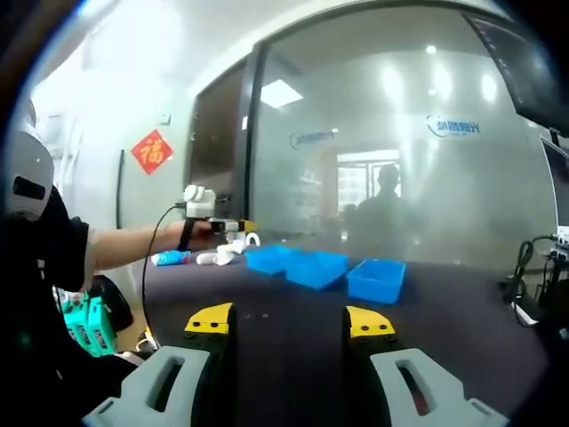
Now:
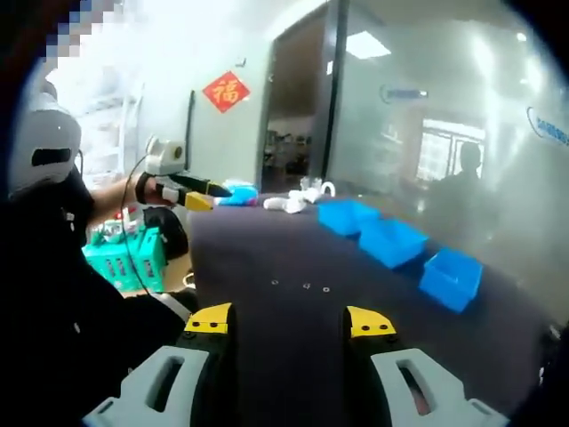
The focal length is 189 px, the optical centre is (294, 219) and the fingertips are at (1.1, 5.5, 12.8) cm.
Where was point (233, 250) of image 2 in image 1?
[179, 300]
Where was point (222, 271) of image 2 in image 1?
[173, 320]
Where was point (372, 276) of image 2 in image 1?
[305, 297]
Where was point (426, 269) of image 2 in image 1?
[349, 280]
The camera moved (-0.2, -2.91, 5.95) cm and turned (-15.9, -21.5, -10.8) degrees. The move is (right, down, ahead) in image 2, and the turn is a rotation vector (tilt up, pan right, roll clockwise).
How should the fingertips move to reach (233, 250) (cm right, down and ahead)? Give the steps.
Same point in image 1: (179, 300)
Lens distortion: too large to triangulate
Estimated depth ≈ 35.2 cm
Right of the camera ≈ -11.9 cm
Down from the camera ≈ 6.0 cm
From the fingertips = (right, down, depth) - fingertips = (-11.9, 6.0, 35.2) - (1.1, 5.5, 12.8) = (-13.0, 0.5, 22.4) cm
Between the fingers? no
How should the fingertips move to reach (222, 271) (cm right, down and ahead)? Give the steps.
Same point in image 1: (173, 320)
Lens distortion: too large to triangulate
Estimated depth ≈ 28.7 cm
Right of the camera ≈ -11.8 cm
Down from the camera ≈ 8.6 cm
From the fingertips = (right, down, depth) - fingertips = (-11.8, 8.6, 28.7) - (1.1, 5.5, 12.8) = (-12.9, 3.1, 15.9) cm
Between the fingers? no
